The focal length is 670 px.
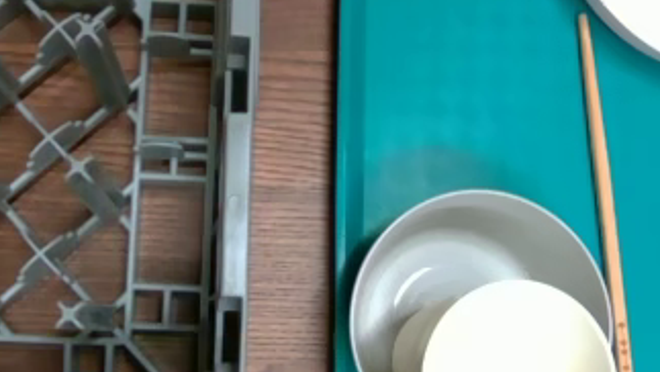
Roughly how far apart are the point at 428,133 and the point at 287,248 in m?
0.096

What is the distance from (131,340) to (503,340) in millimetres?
167

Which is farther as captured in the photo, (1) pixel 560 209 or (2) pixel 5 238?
(1) pixel 560 209

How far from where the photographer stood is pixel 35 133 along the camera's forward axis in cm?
32.2

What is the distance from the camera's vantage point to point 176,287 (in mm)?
308

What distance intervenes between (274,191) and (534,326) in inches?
5.71

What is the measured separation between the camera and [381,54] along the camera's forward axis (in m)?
0.362

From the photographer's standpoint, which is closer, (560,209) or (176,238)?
(176,238)

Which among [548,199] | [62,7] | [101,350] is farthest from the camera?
[548,199]

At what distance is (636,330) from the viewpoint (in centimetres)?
35.6

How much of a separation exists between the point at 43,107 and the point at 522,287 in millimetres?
239

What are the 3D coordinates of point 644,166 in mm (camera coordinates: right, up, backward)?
(170, 10, -376)

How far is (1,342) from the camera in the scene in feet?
0.980

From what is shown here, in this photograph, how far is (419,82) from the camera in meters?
0.363

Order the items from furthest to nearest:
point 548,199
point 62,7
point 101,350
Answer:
point 548,199 > point 62,7 > point 101,350

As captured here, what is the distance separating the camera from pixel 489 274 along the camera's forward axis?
337mm

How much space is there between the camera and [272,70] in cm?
35.2

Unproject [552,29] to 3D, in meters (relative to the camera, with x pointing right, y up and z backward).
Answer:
(0.121, 0.085, -0.383)

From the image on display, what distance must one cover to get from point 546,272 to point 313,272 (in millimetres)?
112

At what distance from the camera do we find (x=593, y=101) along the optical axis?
374 mm

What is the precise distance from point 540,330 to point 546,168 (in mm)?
133

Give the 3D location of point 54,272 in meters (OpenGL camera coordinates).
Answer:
(-0.133, -0.042, -0.309)

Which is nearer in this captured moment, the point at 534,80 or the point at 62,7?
the point at 62,7
